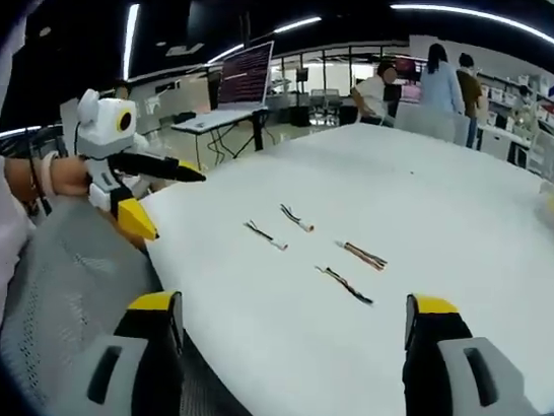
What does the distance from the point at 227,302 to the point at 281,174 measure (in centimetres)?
38.0

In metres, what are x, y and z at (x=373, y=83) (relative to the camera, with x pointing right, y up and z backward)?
(1.172, 1.531, -2.123)

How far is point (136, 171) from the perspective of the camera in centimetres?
25.0

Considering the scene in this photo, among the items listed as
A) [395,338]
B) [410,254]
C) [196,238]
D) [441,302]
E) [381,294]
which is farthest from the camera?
[196,238]

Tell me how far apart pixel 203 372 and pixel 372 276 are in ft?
0.753

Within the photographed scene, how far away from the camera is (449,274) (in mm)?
212

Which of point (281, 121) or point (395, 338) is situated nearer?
point (395, 338)

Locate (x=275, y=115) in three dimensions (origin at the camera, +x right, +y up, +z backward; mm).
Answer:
(-53, 2116, -4585)

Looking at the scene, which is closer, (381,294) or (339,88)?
(381,294)

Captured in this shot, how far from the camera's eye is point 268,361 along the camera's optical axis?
0.170 meters

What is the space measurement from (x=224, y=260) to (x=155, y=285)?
0.121 m

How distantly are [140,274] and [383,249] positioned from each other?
36.3 centimetres

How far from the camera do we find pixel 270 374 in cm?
15.8

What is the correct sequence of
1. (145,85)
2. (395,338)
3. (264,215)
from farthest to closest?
(145,85), (264,215), (395,338)

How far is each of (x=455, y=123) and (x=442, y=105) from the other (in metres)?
1.184

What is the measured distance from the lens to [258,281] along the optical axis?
26.5cm

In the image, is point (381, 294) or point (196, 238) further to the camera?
point (196, 238)

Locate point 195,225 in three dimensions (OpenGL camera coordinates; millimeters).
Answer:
(-157, -35, -392)

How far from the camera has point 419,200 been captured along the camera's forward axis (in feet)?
1.238

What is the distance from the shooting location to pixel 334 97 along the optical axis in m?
4.456

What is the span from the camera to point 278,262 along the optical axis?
0.291 m

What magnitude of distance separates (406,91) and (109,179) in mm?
3942

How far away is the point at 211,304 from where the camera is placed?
23.7 cm
